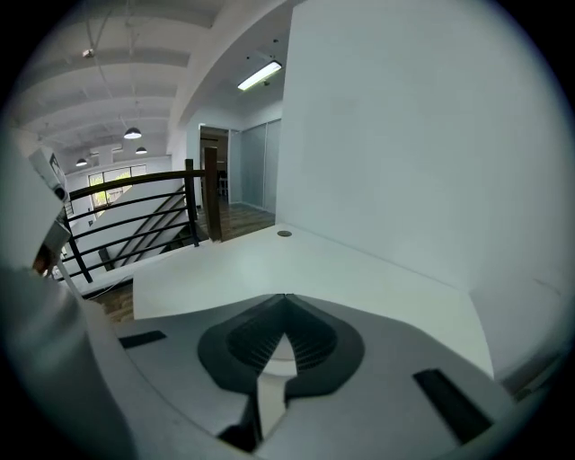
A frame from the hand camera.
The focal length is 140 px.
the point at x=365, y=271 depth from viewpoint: 14 in
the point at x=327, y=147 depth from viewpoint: 18 in
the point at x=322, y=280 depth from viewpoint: 13 in
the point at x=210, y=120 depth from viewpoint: 115 in
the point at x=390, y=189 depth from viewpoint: 14 in
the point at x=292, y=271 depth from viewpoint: 14 in
